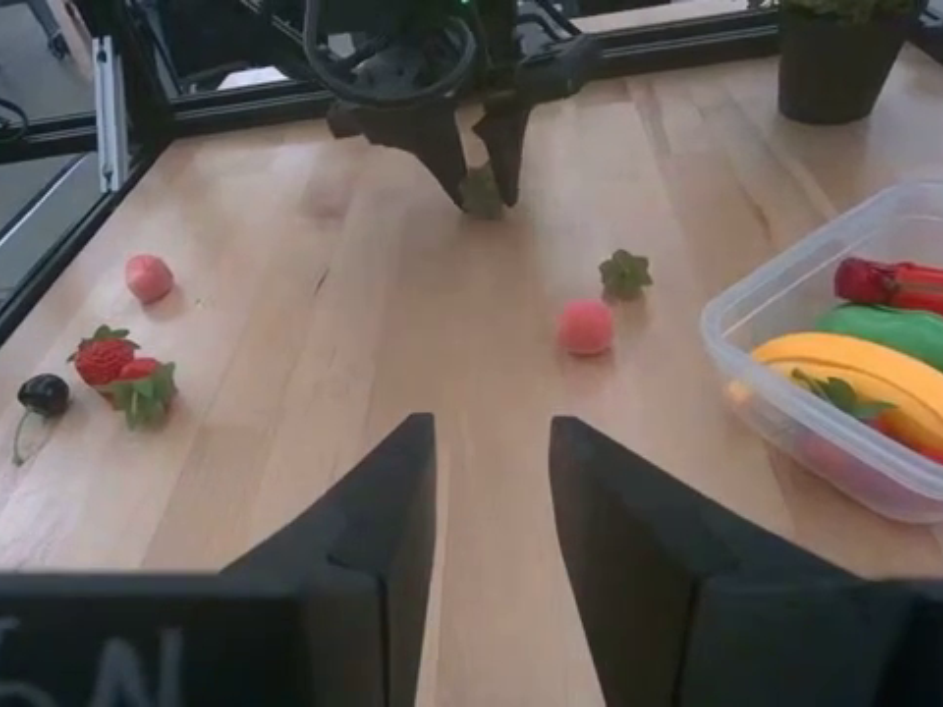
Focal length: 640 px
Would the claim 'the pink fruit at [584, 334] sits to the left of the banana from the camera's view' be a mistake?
no

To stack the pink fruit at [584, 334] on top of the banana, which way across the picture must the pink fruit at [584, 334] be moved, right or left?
right

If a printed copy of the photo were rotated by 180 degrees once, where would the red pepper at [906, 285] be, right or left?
left

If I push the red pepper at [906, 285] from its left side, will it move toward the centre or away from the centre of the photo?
away from the centre

